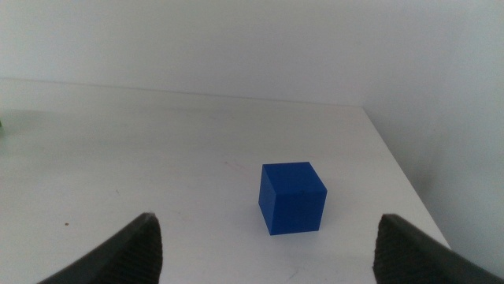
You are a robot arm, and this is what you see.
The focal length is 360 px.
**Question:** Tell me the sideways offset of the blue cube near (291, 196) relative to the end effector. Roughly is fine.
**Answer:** Right by 0.03 m.

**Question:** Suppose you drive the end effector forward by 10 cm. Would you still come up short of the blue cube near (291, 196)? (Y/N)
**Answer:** Y.

